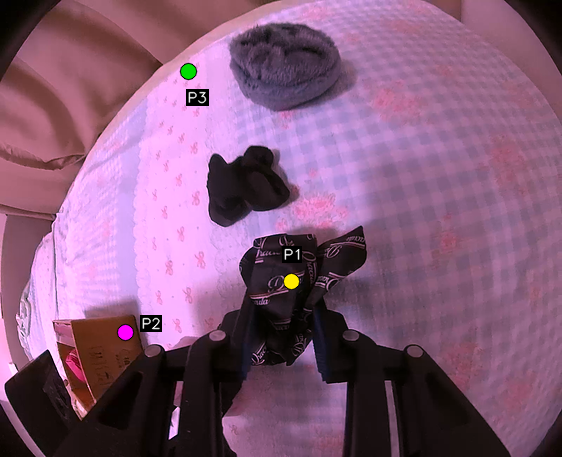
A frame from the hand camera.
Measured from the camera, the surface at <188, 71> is 251 mm away.
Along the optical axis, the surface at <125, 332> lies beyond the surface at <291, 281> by 116 mm.
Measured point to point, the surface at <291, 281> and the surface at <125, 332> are 262 mm apart.
